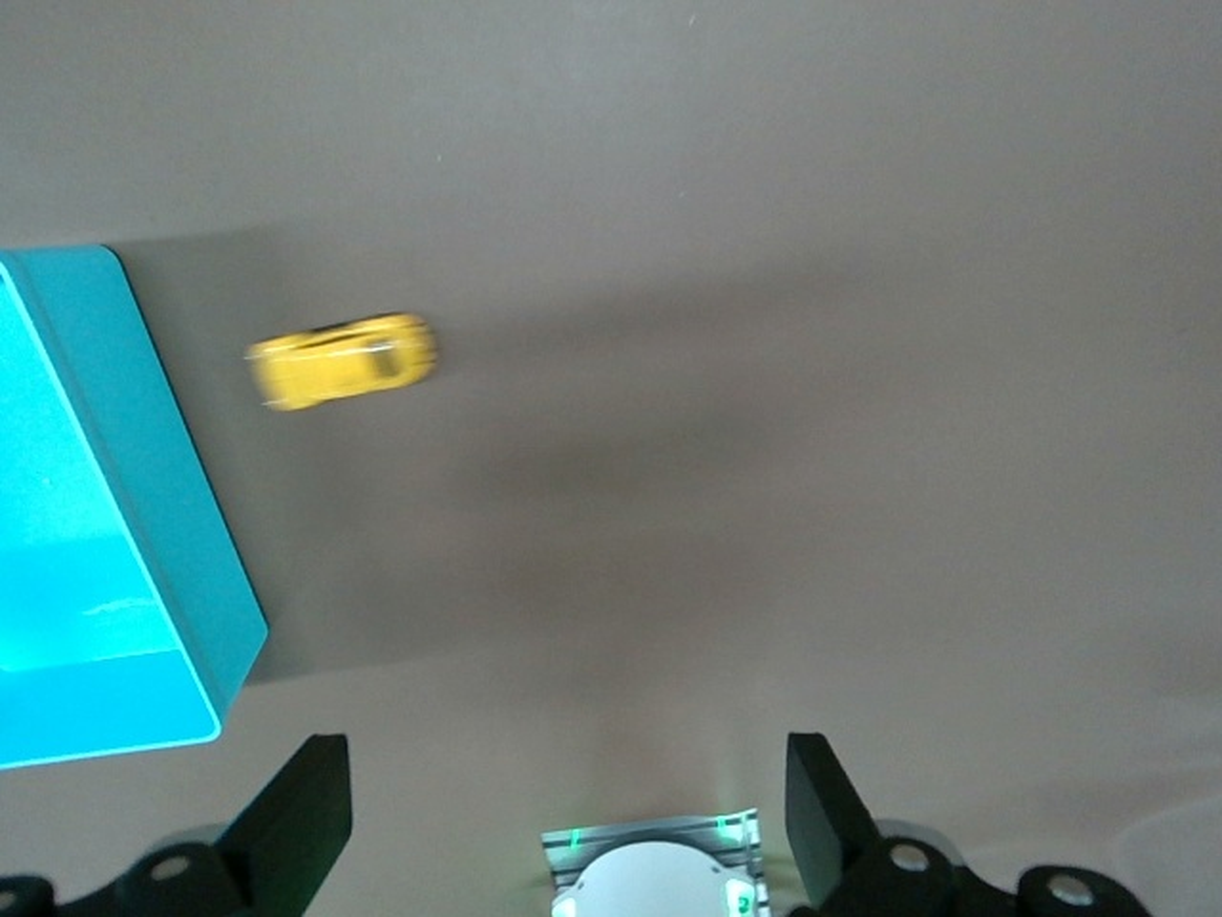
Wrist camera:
<question>Looking at this picture, how long is the yellow beetle car at (x=384, y=352)? No need to be exact.</question>
<answer>about 12 centimeters</answer>
<question>Set the gripper width for the yellow beetle car at (x=384, y=352): how wide is it? No need to be exact.</question>
<answer>about 5 centimeters</answer>
